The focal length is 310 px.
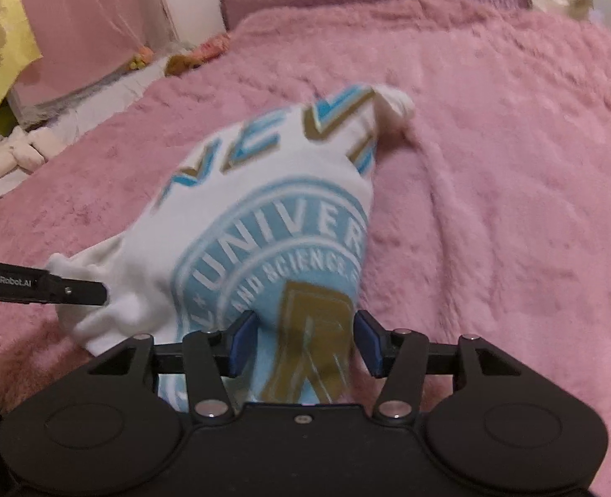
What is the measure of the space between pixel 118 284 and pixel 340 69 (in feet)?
1.97

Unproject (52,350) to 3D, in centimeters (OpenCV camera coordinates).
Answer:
(-23.9, 9.6, 21.3)

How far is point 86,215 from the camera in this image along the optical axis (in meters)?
0.40

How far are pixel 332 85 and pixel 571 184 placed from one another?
0.43m

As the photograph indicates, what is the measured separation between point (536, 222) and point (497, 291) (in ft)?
0.25

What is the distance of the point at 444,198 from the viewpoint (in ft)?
0.71

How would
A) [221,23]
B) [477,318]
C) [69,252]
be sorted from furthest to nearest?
1. [221,23]
2. [69,252]
3. [477,318]

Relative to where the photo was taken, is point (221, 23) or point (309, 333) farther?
point (221, 23)

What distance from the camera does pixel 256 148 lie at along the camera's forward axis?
196mm

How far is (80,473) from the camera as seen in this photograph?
0.102 ft

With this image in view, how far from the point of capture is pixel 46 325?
238 millimetres

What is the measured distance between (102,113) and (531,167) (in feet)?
5.09

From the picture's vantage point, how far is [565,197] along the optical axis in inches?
7.49

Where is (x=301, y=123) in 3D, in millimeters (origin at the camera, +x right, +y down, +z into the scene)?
(-3, -86, 205)

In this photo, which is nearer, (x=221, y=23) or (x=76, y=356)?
(x=76, y=356)

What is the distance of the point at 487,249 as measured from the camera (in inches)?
6.92

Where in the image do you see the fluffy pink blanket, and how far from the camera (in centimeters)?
(511,185), 21.6 centimeters

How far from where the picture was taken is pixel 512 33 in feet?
2.27
